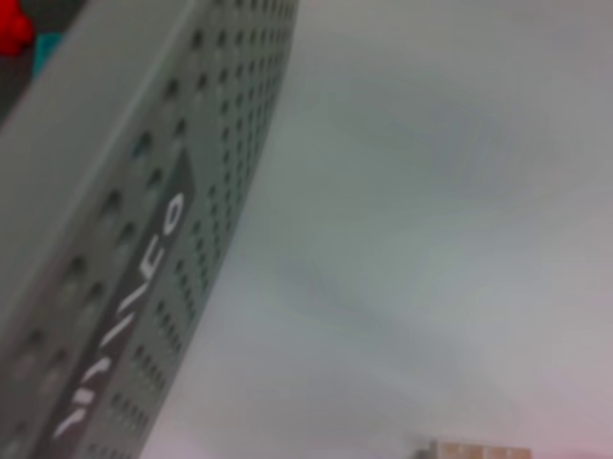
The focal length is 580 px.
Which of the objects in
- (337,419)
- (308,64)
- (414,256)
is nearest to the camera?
(337,419)

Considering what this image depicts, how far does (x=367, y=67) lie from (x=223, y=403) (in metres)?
0.15

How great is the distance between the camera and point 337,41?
0.849 ft

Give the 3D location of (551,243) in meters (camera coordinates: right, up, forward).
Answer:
(0.098, -0.004, 0.230)

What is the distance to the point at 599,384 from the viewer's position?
210 mm

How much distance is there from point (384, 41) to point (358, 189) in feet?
0.25

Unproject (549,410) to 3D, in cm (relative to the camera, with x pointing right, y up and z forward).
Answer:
(8.6, -6.1, 20.4)

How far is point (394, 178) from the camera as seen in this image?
235 mm

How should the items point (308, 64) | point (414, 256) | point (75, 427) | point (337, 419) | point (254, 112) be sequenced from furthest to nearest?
point (308, 64)
point (414, 256)
point (337, 419)
point (254, 112)
point (75, 427)

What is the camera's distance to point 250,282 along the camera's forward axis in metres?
0.21

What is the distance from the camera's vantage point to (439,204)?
0.762 feet

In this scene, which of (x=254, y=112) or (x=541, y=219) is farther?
(x=541, y=219)

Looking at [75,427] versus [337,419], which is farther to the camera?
[337,419]

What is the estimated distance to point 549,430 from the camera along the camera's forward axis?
0.20 metres

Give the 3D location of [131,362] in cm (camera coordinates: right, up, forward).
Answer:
(-3.6, -2.7, 12.3)

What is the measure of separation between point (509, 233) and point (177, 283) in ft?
0.47

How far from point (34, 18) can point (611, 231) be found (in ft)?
0.82

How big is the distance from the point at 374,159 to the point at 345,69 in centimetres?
4.5

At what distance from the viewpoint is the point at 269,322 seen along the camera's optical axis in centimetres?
20.6

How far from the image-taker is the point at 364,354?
20.5cm

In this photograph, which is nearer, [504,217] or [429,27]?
[504,217]

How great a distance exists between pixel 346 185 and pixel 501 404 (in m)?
0.10

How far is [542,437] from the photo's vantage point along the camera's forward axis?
0.20 metres
